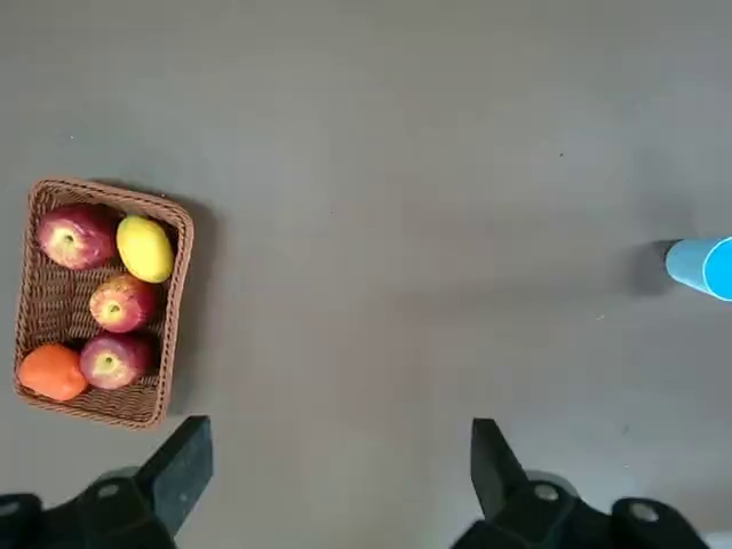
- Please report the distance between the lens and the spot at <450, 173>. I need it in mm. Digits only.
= 568
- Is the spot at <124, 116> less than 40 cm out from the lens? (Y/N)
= N.
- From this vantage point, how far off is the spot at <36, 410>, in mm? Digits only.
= 625
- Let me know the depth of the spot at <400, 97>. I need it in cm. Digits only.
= 55.2
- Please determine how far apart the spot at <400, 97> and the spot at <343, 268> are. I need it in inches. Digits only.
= 8.9
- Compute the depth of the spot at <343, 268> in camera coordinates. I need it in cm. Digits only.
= 59.0
